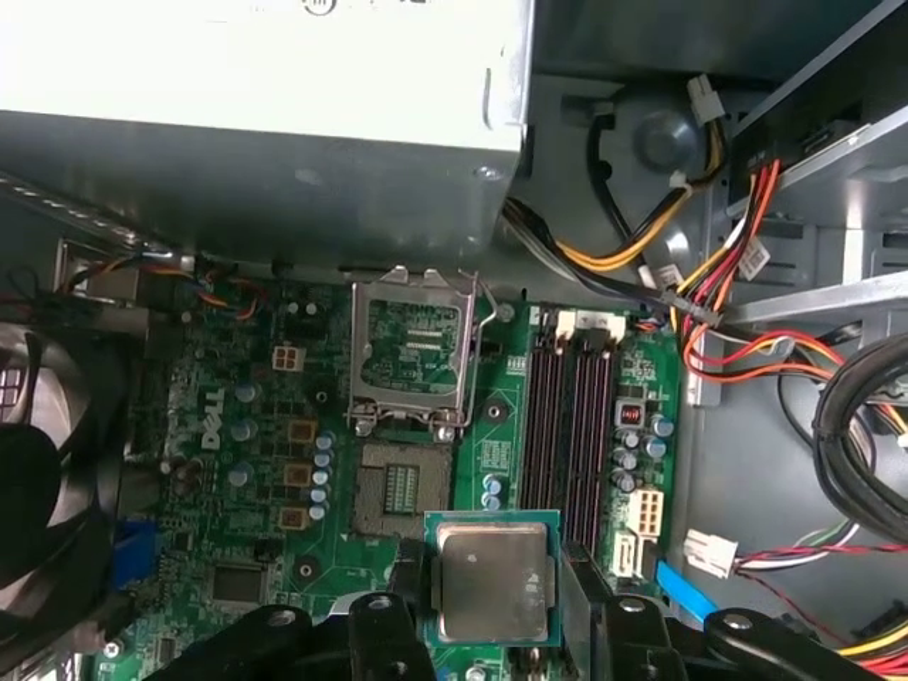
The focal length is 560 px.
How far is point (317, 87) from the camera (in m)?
0.105
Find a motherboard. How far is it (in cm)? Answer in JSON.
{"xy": [294, 488], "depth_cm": 24.1}
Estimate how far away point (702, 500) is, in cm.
26.0
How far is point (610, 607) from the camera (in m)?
0.106
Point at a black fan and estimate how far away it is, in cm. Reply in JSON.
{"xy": [36, 497], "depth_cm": 15.3}
